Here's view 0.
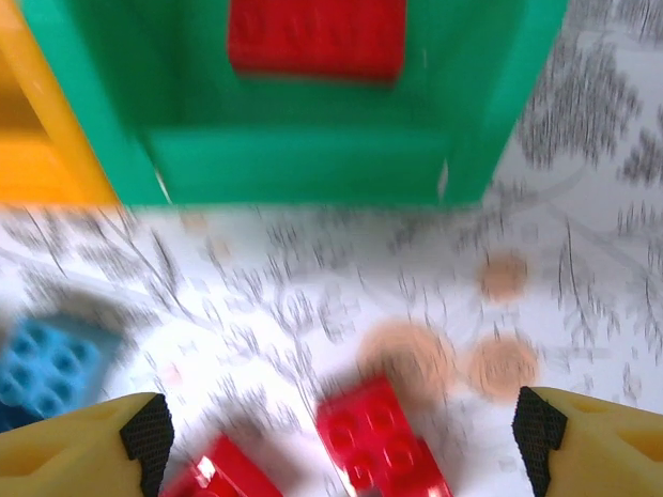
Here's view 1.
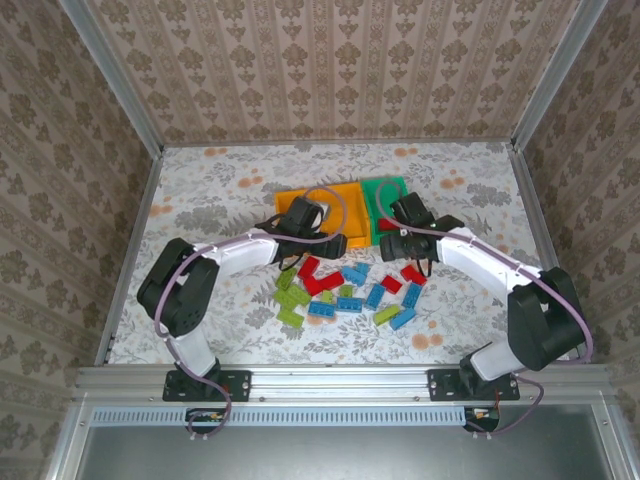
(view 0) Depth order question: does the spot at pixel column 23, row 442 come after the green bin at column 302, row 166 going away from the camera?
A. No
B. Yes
A. No
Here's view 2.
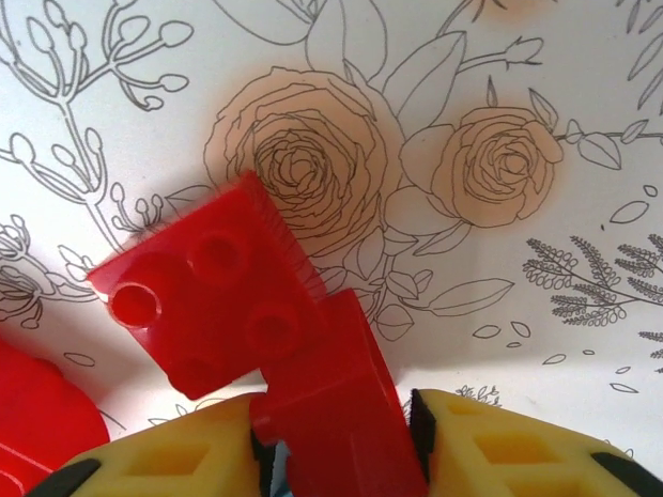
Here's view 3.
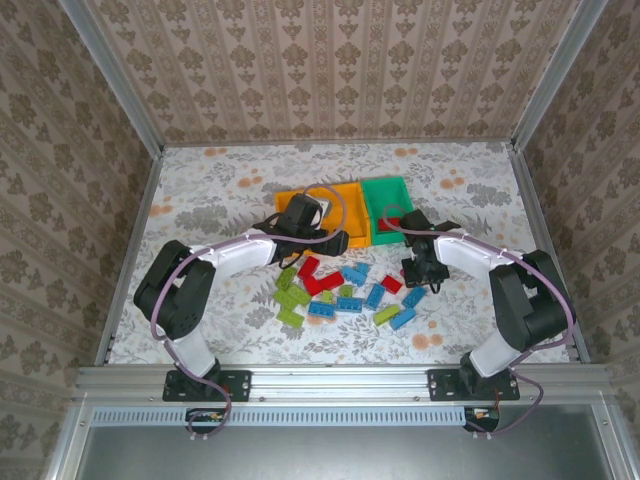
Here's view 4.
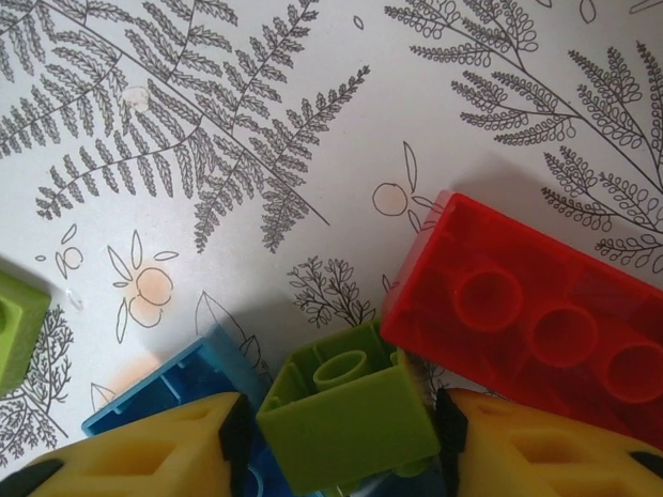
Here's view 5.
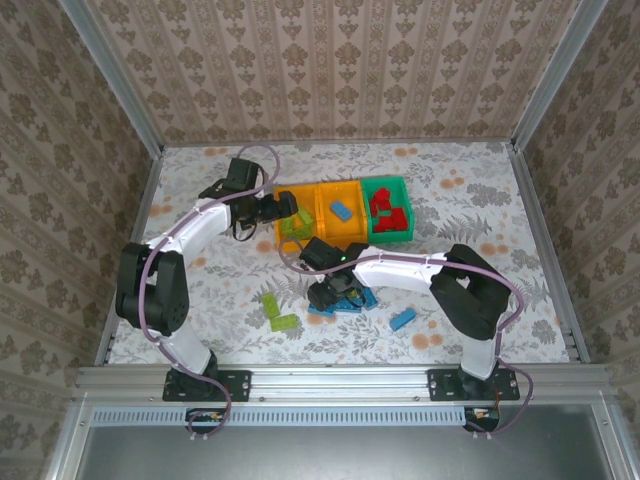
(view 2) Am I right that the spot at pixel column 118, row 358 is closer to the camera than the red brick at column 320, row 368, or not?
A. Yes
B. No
B. No
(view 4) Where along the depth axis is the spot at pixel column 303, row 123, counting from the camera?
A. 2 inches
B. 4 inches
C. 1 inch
B. 4 inches
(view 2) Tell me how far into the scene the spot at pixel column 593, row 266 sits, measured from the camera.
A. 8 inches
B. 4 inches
B. 4 inches
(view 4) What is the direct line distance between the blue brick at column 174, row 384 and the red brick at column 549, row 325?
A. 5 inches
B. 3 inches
B. 3 inches
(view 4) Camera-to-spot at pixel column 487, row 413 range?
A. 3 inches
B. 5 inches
A. 3 inches
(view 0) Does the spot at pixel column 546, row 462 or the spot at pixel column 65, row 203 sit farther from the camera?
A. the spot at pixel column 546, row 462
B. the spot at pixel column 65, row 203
B. the spot at pixel column 65, row 203
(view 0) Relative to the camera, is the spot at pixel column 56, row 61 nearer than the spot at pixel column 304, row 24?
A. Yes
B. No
A. Yes
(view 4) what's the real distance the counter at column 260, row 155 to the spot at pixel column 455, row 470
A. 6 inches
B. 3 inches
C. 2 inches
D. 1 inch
B. 3 inches
